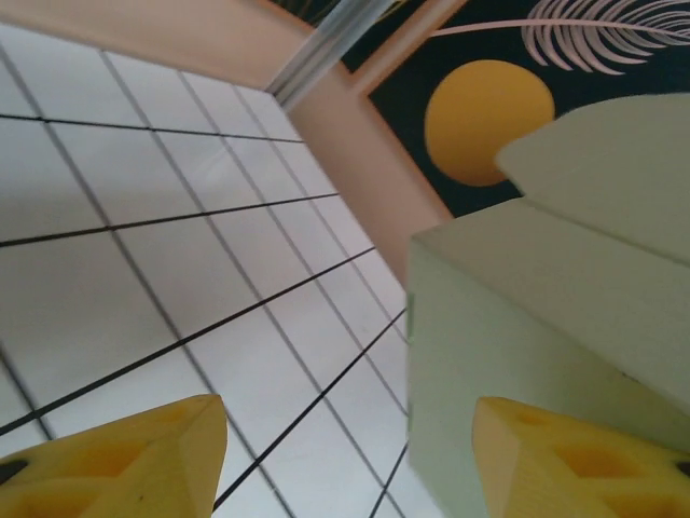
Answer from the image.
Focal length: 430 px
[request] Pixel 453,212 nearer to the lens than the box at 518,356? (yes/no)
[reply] no
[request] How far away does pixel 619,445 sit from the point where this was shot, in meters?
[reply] approximately 0.070 m
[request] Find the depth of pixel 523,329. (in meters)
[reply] approximately 0.096 m
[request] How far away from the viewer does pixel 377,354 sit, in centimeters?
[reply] approximately 49.4 cm
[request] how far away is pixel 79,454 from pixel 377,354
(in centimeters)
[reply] approximately 44.1 cm
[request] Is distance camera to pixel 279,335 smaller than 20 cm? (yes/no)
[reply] no
